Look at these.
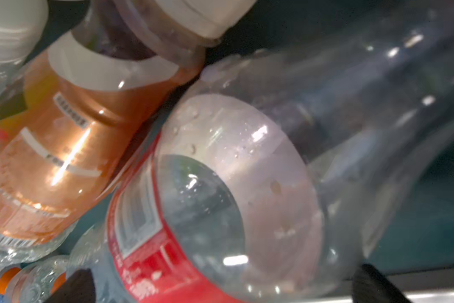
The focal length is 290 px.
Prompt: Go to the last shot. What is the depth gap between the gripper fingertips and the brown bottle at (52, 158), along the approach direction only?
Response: 13 mm

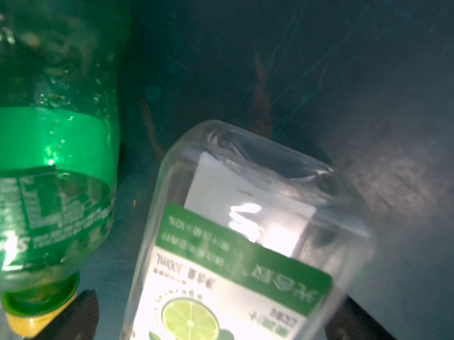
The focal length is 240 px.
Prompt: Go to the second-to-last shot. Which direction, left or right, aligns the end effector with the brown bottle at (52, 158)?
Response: left

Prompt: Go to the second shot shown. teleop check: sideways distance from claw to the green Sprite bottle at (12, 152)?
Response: 52 mm to the left

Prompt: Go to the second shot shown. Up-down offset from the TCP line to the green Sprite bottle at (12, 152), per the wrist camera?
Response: 60 mm up

